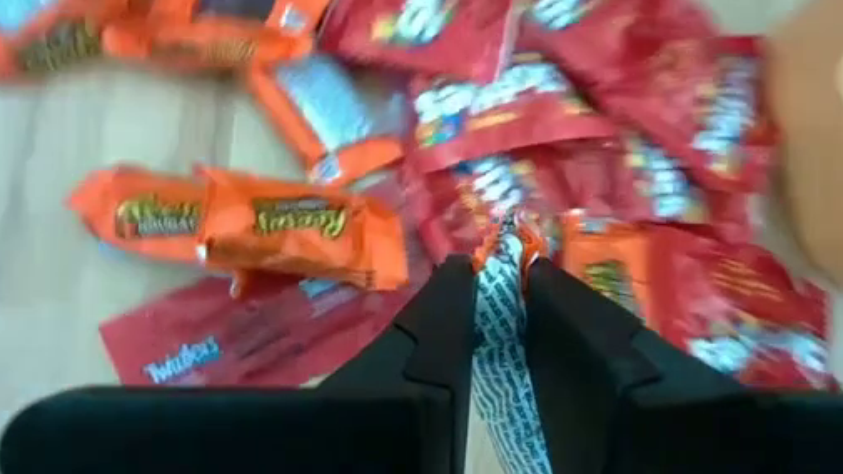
<question>To slide the reddish packet located at x=733, y=311 away from the candy located at x=306, y=94, which way should I push it, right or left, from the camera's view?</question>
<answer>right</answer>
<question>When a scanner sweeps this picture from top to bottom, does it reach the reddish packet located at x=733, y=311 later than the candy located at x=306, y=94?</question>
<answer>yes</answer>
<question>Ranked by vertical place in the image, with rank 1 nearest the top edge, which of the reddish packet located at x=733, y=311 or the candy located at x=306, y=94 has the higher-numbered rank?</question>
<answer>the reddish packet</answer>
<question>Splitting the image with a vertical line between the reddish packet located at x=733, y=311 and the candy located at x=306, y=94, is the candy located at x=306, y=94 in the left or right part?</question>
<answer>left</answer>
